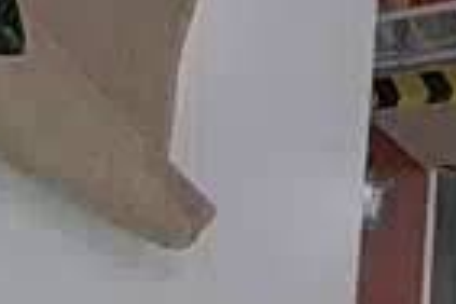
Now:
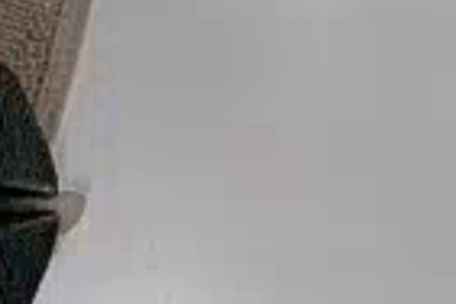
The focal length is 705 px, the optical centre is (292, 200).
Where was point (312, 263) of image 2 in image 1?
[269, 257]
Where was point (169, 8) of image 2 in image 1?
[196, 110]
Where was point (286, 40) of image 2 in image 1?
[246, 126]
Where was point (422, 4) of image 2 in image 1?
[305, 104]
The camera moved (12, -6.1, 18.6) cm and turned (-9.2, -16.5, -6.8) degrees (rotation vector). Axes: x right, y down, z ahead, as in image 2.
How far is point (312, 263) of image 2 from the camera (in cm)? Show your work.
In image 1: (269, 257)
Lens distortion: small
Corrected for the turn = (269, 257) rotated by (9.2, 16.5, 6.8) degrees = (476, 152)
Disparity in x = 476 − 312 = 164 px
Pixels from centre = 476 − 292 = 184 px
Depth = (focal length × move right − pixels from centre × move ahead) ÷ disparity = (705 × 12 − 184 × 18.6) ÷ 164 = (8460 − 3422.4) ÷ 164 = 5037.6 ÷ 164 = 30.7 cm
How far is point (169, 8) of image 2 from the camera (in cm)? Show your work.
In image 1: (196, 110)
Lens distortion: small
Corrected for the turn = (196, 110) rotated by (9.2, 16.5, 6.8) degrees = (420, -9)
Disparity in x = 420 − 169 = 251 px
Pixels from centre = 420 − 292 = 128 px
Depth = (focal length × move right − pixels from centre × move ahead) ÷ disparity = (705 × 12 − 128 × 18.6) ÷ 251 = (8460 − 2380.8) ÷ 251 = 6079.2 ÷ 251 = 24.2 cm
